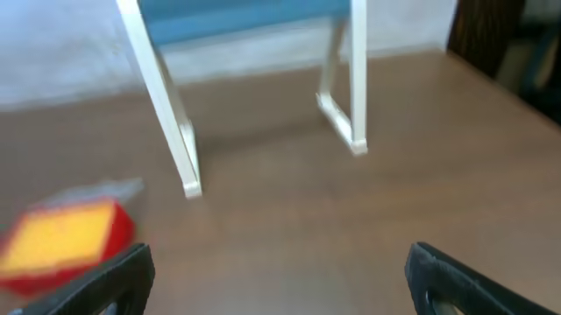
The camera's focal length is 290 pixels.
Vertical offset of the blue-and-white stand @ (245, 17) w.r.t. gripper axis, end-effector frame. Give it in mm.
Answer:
60mm up
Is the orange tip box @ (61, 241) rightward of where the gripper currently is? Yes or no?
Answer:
no
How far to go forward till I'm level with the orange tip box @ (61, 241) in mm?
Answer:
169mm
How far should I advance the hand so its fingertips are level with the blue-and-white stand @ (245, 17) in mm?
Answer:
320mm
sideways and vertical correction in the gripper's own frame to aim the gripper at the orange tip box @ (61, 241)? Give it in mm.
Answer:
258mm to the left, then 169mm down
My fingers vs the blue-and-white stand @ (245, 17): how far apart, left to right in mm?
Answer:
47mm to the left
